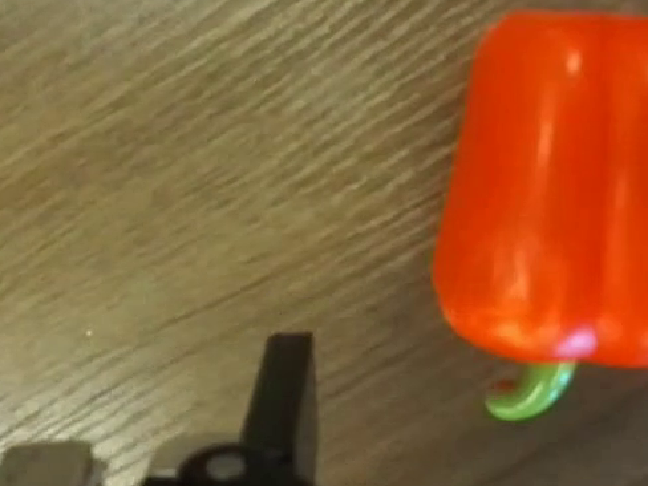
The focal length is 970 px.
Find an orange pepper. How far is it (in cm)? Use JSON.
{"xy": [588, 183], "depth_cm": 16.8}
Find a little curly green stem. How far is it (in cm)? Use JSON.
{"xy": [537, 392], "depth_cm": 21.1}
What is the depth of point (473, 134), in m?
0.179
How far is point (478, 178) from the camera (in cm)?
17.5
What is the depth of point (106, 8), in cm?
19.6
